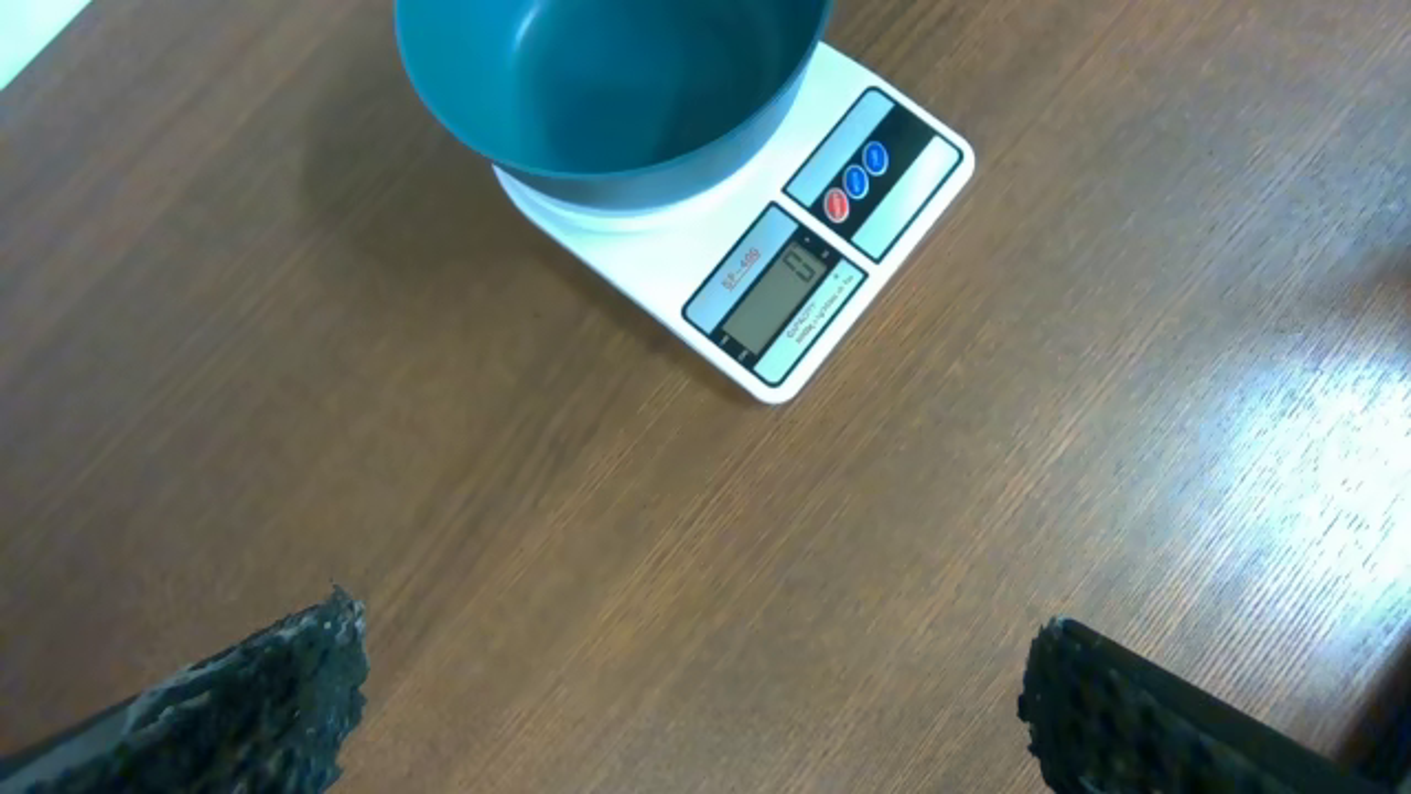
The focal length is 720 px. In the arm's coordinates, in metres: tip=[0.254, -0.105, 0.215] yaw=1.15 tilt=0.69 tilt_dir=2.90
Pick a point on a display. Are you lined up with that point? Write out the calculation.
Display: pixel (796, 272)
Spot straight below the gripper: (778, 590)
Offset right in the picture ≈ 0.011 m
Offset up in the picture ≈ 0.139 m
Picture right, in the arm's axes = (cos(yaw), sin(yaw)) = (cos(1.15), sin(1.15)) = (0.408, 0.913)
Picture up, in the arm's axes = (-sin(yaw), cos(yaw)) = (-0.913, 0.408)
Move = offset right × picture right + offset up × picture up = 0.011 × (0.408, 0.913) + 0.139 × (-0.913, 0.408) = (-0.122, 0.067) m
Target = tip + move = (0.254, -0.105) + (-0.122, 0.067) = (0.132, -0.038) m
Distance to move = √((-0.122)² + 0.067²) = 0.139 m
Lined up (within 0.02 m)? 0.139 ≥ 0.02, so no
